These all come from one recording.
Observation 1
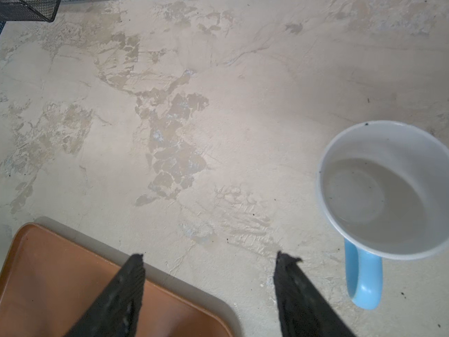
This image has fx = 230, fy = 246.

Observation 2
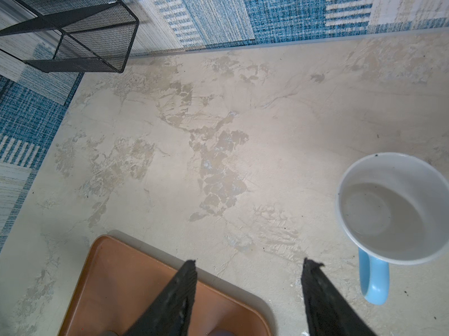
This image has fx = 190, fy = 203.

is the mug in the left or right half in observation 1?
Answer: right
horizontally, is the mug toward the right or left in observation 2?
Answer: right
